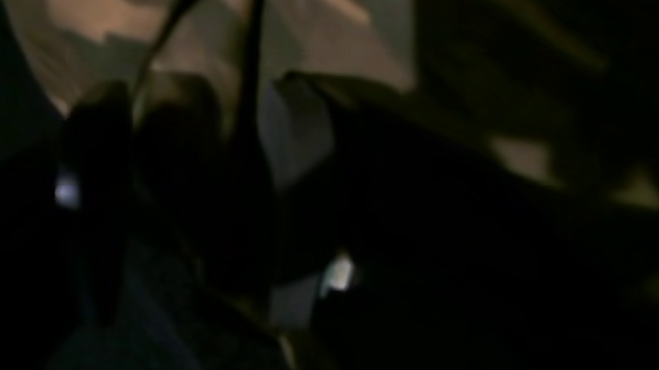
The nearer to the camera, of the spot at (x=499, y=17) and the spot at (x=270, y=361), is the spot at (x=499, y=17).
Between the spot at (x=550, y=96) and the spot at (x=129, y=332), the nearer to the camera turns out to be the spot at (x=550, y=96).
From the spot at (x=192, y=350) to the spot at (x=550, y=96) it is 4.6 inches.
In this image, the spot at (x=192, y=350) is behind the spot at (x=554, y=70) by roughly 2.6 inches.
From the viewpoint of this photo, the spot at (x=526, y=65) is 3.8 inches away.
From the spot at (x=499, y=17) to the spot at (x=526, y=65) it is 0.3 inches.
